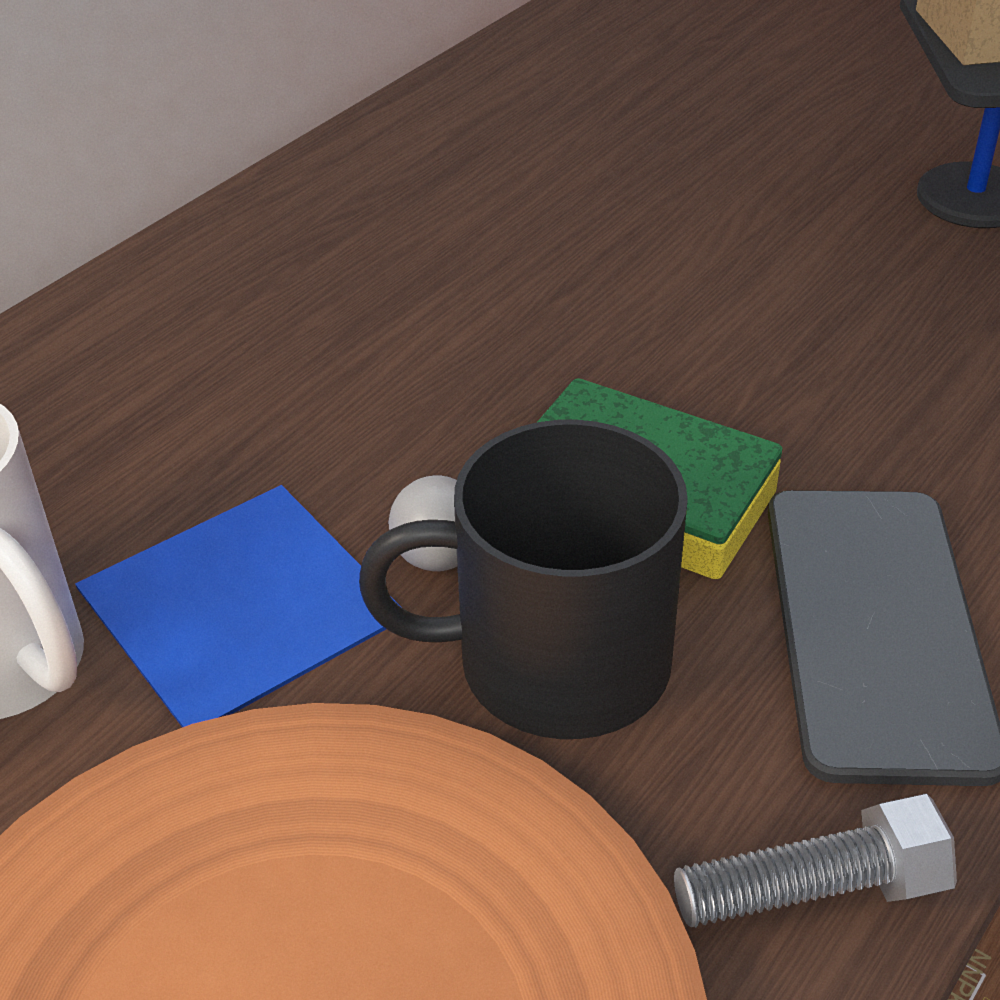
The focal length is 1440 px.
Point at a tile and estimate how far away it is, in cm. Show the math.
Pixel: (234, 606)
Endpoints: (131, 659), (349, 554)
Size in pixels = sqrt((349 - 131)**2 + (659 - 554)**2) = 242 px
Actual size ~ 10.0 cm
Distance = focal length * actual size / size in pixels = 1440 * 10.0 / 242 = 59.5 cm
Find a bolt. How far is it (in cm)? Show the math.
Pixel: (831, 865)
Endpoints: (677, 898), (953, 838)
Size in pixels = sqrt((953 - 677)**2 + (898 - 838)**2) = 282 px
Actual size ~ 9.2 cm
Distance = focal length * actual size / size in pixels = 1440 * 9.2 / 282 = 47.0 cm
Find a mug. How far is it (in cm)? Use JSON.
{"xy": [46, 615], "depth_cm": 49.1}
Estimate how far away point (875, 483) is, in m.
0.644
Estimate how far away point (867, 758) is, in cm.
52.2
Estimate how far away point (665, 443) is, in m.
0.625
